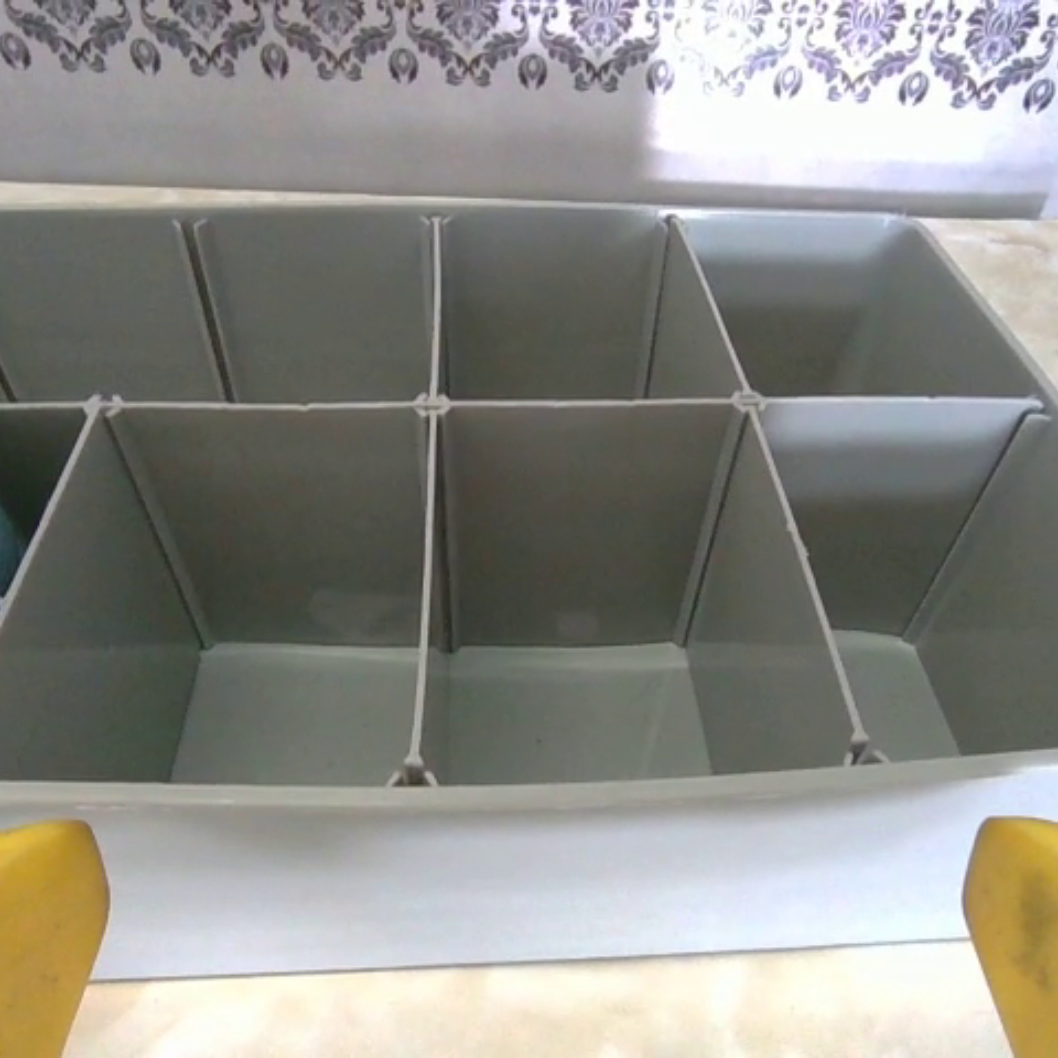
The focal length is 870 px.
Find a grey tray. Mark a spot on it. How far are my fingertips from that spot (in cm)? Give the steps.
Where the fingertips would meet: at (539, 866), depth: about 9.3 cm
Grey tray: at (521, 583), depth: about 20.3 cm
Ahead = object depth - fingertip depth = 20.3 - 9.3 = 11.0 cm
Right of the fingertips: about -0.4 cm
Down from the fingertips: about -2.5 cm
Distance = sqrt(ahead^2 + right^2 + down^2) = sqrt(11.0^2 + (-0.4)^2 + (-2.5)^2) = 11.3 cm
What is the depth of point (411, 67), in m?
0.399
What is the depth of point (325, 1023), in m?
0.161
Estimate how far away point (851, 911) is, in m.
0.156
